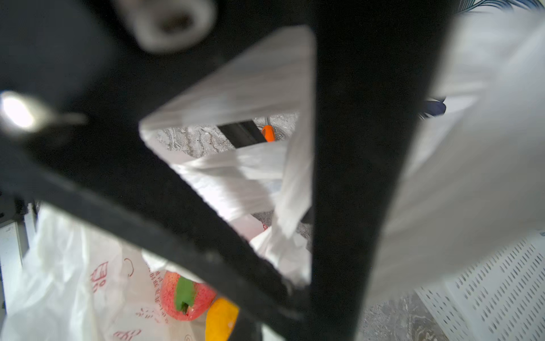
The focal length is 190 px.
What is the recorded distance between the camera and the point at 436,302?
30.5 cm

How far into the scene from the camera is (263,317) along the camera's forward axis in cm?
5.5

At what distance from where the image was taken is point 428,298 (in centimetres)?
30.5

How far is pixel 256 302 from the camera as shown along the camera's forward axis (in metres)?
0.055

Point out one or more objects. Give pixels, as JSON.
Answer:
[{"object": "handle", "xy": [242, 174]}]

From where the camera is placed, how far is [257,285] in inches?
2.21

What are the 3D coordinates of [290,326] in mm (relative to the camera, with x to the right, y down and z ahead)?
(8, 43, 55)

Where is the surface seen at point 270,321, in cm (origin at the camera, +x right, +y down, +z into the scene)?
(0.2, 4.1, 5.5)

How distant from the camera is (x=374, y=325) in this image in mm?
277

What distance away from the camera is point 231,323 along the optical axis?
184 mm

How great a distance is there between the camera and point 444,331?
11.46 inches
